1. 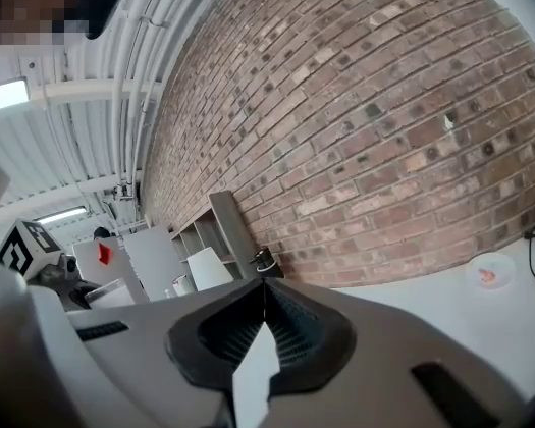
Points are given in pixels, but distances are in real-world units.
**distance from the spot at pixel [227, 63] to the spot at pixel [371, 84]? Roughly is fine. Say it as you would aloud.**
Twenty-six inches.

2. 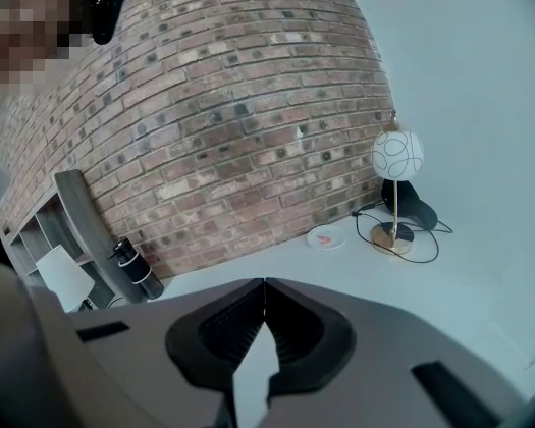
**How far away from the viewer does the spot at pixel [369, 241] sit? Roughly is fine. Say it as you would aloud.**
Nineteen inches.

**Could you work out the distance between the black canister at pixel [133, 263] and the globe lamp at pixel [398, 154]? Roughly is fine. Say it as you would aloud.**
Thirty-two inches.

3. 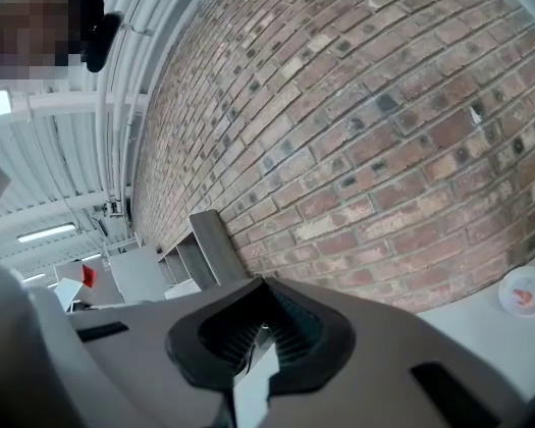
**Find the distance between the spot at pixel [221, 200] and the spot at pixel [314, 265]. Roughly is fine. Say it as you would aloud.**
Seventeen inches.

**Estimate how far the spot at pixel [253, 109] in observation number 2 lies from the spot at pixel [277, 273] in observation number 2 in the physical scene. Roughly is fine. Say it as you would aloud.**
Twenty-one inches.

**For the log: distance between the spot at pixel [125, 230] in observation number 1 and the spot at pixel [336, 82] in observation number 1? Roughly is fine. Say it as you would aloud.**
One hundred twenty-six inches.

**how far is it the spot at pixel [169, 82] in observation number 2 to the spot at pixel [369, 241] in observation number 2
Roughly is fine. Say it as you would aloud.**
Thirty-four inches.

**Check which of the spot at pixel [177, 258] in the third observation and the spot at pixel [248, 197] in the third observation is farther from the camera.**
The spot at pixel [177, 258] in the third observation.

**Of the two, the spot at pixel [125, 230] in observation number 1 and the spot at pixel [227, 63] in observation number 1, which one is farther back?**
The spot at pixel [125, 230] in observation number 1.

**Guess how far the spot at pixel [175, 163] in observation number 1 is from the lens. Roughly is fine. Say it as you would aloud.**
Forty-four inches.

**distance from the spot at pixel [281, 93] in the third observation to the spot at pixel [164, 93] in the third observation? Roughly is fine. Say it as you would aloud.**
Thirty-eight inches.

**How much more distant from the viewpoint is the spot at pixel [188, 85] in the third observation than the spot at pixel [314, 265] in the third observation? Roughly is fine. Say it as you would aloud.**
Five inches.

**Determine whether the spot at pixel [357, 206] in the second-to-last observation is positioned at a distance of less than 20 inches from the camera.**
No.

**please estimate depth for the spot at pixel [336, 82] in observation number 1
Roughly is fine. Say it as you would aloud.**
Thirteen inches.

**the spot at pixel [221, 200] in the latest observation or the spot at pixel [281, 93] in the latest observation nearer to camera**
The spot at pixel [281, 93] in the latest observation.

